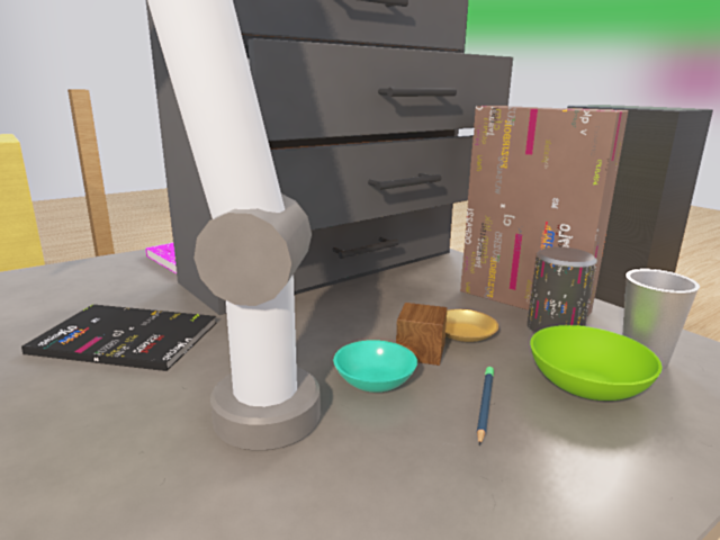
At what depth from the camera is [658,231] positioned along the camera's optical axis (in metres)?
1.989

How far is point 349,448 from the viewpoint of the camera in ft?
1.554

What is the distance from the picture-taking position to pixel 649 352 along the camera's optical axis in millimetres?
570

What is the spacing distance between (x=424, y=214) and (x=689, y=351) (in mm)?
459

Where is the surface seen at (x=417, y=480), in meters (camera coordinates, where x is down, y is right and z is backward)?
(0.178, 0.049, -0.436)

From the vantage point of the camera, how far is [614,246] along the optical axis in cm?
210.6

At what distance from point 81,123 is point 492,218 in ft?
7.798

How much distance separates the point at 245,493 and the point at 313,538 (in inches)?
2.87

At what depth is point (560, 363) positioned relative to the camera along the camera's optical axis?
61.1 centimetres

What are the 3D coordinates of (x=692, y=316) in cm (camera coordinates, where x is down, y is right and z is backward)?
(21.2, 151.2, -235.0)

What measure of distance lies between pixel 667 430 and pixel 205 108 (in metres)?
0.514

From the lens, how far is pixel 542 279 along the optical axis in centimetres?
66.5

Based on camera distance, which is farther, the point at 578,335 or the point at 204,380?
the point at 578,335

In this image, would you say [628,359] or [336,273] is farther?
[336,273]

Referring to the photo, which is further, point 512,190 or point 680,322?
point 512,190

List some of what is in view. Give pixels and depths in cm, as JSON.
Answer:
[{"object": "book", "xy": [123, 336], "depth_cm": 65.0}, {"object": "block", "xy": [422, 331], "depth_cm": 60.5}, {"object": "can", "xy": [560, 288], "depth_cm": 65.1}, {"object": "bowl", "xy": [594, 361], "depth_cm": 61.2}]

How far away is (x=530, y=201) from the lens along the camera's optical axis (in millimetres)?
726

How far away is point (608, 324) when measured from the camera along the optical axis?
0.728 m
